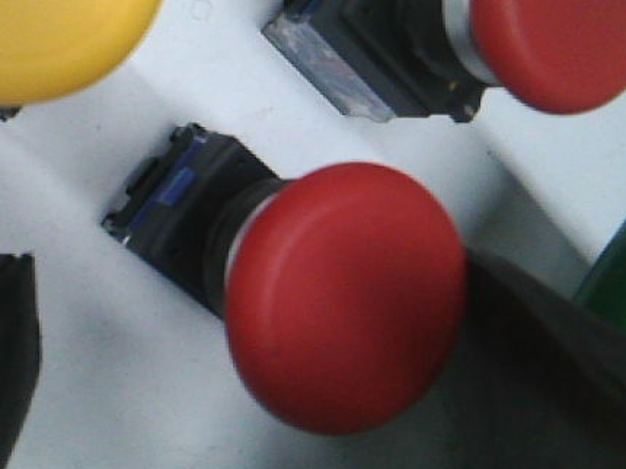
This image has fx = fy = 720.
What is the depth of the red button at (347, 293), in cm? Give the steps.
Actual span ≈ 3.8 cm
Edge pixels: (284, 420), (406, 176)
Span in pixels = √((406 - 284)² + (420 - 176)²) = 273 px
Distance from the camera = focal length × actual span / span in pixels = 720 × 3.8 / 273 = 10.0 cm
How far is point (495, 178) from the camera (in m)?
0.208
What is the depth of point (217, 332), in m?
0.176
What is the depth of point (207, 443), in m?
0.176
